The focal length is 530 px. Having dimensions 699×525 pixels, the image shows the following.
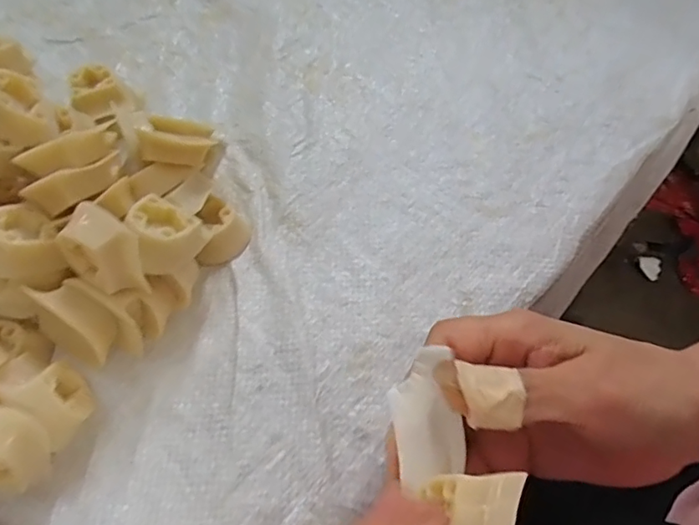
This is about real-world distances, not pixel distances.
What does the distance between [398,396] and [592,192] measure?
223 mm

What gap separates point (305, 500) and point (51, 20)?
413 millimetres

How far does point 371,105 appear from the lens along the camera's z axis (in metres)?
0.381

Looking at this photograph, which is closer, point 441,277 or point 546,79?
point 441,277

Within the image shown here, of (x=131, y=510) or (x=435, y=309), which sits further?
(x=435, y=309)

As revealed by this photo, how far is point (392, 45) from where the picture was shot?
417mm

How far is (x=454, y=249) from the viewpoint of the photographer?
0.321 meters

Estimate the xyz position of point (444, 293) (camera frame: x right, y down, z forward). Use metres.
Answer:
(0.054, 0.018, 0.304)

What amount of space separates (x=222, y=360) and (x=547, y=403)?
16.7 cm

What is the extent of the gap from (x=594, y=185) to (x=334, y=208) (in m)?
0.170

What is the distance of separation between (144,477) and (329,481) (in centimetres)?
8.8

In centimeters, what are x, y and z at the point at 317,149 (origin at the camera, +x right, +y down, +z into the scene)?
(-2.2, -7.6, 35.4)

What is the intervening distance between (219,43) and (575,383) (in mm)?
362

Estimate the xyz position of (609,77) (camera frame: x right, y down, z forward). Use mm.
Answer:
(199, -142, 406)

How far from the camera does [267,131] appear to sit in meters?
0.360

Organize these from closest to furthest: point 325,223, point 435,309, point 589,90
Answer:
point 435,309, point 325,223, point 589,90

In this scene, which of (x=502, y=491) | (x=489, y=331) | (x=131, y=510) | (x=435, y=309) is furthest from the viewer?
(x=435, y=309)

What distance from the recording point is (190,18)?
1.408 feet

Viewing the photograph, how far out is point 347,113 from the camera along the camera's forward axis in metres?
0.377

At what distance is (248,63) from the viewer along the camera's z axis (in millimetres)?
399

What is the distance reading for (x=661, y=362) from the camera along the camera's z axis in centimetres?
19.6

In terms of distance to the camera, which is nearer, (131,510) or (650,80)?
(131,510)

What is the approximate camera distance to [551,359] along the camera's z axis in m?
0.197
